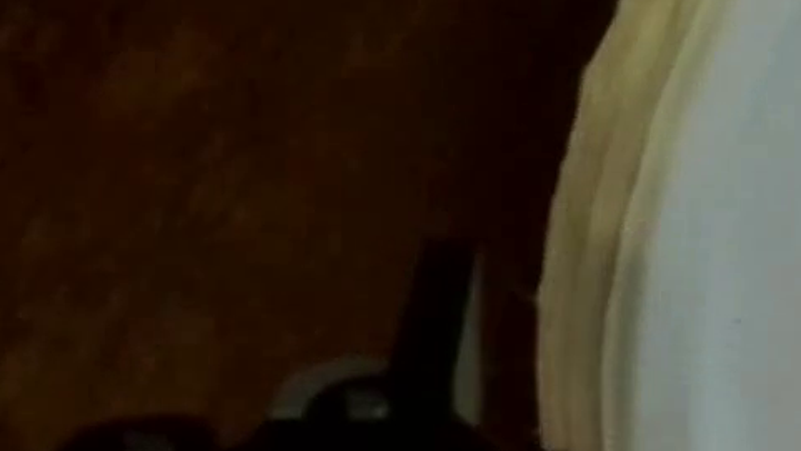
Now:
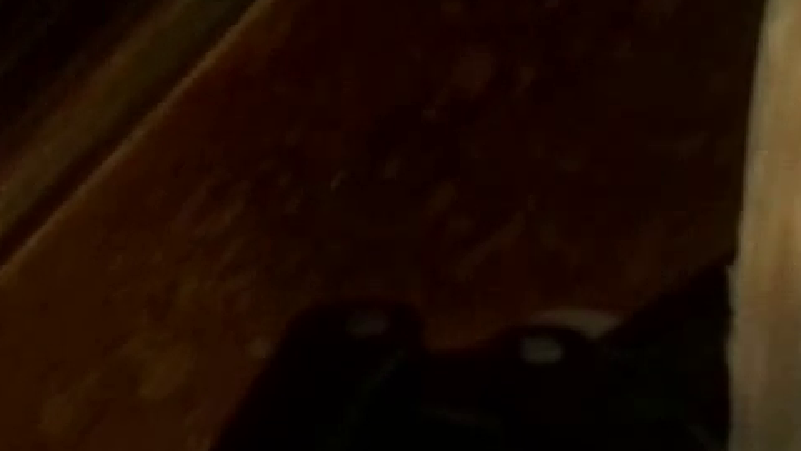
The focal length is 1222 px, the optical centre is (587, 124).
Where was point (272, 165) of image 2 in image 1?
out of view
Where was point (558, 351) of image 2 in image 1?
on the gripper
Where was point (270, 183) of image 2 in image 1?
out of view
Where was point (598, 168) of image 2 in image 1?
out of view
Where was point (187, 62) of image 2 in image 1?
out of view
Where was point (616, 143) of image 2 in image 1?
out of view
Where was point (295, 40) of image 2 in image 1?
out of view
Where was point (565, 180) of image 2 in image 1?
out of view
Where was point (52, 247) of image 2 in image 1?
out of view
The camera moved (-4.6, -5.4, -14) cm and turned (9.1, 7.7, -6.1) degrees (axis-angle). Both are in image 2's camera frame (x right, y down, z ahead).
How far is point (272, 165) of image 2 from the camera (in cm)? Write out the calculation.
In image 1: out of view, so can't triangulate
Estimated depth ~ 27.5 cm
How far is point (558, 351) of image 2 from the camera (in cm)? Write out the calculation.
In image 1: it moves with the camera, so can't triangulate
Estimated depth ~ 12.1 cm
